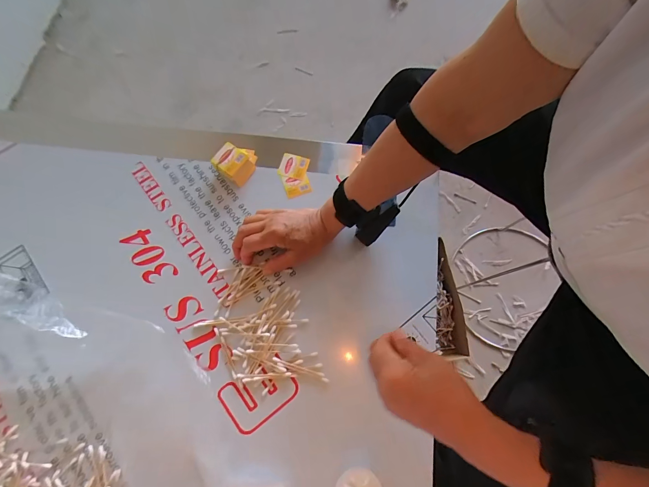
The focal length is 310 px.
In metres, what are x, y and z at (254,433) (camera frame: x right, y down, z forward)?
(-0.087, 0.237, 0.392)

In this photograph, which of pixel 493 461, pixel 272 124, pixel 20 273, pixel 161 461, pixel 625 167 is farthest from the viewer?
pixel 272 124

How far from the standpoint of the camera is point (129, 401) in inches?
15.89

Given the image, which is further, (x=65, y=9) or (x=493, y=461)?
(x=65, y=9)

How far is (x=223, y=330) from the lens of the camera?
42.7cm

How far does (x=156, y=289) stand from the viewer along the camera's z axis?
446 mm

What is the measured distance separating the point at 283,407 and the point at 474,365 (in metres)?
0.632

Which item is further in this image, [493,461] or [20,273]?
[20,273]

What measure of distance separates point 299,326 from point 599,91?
37.4cm

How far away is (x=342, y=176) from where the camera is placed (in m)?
0.484

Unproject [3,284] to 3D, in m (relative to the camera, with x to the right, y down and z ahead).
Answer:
(-0.410, 0.053, 0.405)

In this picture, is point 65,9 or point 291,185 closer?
point 291,185

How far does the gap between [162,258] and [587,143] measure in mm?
494

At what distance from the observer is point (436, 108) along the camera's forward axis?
0.294 metres

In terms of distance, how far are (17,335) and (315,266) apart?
408 mm

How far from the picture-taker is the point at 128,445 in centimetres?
38.7

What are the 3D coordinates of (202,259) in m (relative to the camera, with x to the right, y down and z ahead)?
(-0.178, 0.024, 0.459)

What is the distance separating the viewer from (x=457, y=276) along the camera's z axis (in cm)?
89.3

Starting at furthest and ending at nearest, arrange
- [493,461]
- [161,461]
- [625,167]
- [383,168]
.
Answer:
[161,461] > [383,168] > [493,461] > [625,167]

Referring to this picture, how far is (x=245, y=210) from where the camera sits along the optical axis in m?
0.477

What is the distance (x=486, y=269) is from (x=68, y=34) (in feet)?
5.361

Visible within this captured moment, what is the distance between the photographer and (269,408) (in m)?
0.402

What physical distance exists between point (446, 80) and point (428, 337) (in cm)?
30.9
